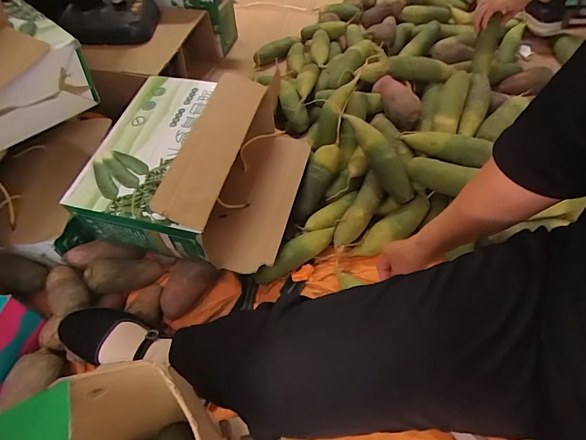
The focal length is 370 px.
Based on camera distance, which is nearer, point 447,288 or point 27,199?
point 447,288

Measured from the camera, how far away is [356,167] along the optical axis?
0.83 meters

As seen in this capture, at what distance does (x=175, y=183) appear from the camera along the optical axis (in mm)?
611

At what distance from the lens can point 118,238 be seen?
0.70 metres

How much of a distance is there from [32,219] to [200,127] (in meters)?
0.39

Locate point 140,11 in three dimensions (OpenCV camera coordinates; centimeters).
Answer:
(-41.5, -56.8, 101.6)

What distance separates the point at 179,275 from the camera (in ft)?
2.36

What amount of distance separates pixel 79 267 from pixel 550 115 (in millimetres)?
763

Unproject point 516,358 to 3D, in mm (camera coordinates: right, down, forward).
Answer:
(186, 115, 311)

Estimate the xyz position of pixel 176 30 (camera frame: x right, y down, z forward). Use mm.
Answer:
(-337, -549, 1080)

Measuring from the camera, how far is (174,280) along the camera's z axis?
714 mm

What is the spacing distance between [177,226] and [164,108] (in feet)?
0.93

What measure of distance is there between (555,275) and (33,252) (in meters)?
0.85

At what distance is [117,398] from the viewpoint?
1.201 ft

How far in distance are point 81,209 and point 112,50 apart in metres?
0.58

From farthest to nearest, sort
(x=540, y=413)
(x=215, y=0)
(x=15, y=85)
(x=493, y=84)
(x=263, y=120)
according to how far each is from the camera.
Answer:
1. (x=215, y=0)
2. (x=493, y=84)
3. (x=263, y=120)
4. (x=15, y=85)
5. (x=540, y=413)

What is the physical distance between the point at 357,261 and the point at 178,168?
1.322 ft

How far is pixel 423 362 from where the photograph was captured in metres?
0.30

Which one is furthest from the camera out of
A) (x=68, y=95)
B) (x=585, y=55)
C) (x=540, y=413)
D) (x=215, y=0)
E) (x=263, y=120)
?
(x=215, y=0)

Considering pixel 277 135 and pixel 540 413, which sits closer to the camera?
pixel 540 413

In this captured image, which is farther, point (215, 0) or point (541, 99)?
point (215, 0)

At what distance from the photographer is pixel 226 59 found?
1.31 metres

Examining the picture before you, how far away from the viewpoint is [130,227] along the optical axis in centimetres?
63.8
